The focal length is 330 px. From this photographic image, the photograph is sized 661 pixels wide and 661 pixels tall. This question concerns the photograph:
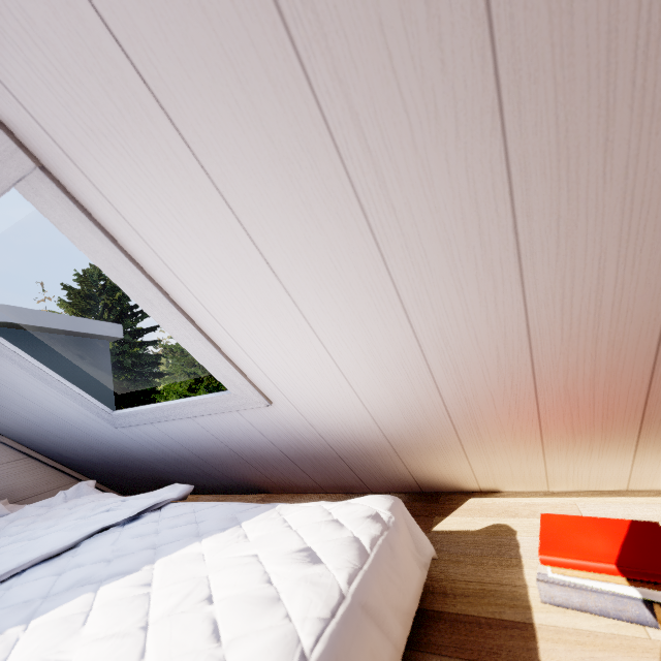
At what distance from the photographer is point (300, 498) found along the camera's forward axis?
1.64 m

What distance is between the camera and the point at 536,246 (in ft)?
1.95

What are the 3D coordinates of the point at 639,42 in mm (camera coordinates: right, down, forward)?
(374, -348, 400)

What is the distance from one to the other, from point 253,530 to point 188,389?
33661 mm

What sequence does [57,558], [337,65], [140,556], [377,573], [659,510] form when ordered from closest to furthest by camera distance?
[337,65] → [377,573] → [140,556] → [57,558] → [659,510]

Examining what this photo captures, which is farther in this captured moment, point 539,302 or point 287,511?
point 287,511

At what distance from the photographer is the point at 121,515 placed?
1.04 metres

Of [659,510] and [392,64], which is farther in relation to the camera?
[659,510]

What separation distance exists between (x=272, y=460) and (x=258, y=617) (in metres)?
0.98

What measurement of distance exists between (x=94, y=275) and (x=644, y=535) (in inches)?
1810

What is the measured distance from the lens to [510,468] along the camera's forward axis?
1.17 m

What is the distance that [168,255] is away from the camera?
29.3 inches

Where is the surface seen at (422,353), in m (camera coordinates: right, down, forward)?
(0.23, 0.06, 0.84)

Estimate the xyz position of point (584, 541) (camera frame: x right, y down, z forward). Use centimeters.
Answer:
(58, 48, 75)

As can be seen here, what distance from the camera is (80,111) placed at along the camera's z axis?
1.83ft

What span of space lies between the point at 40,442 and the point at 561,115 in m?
2.48

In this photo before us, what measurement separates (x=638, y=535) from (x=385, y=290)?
789 millimetres

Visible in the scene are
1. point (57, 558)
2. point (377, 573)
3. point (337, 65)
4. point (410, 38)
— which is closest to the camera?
point (410, 38)

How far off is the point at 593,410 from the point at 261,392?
3.11 ft

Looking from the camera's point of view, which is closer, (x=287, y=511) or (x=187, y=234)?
(x=187, y=234)

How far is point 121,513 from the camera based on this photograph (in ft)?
3.43

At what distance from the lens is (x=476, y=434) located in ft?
3.46

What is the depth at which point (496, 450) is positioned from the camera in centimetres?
111
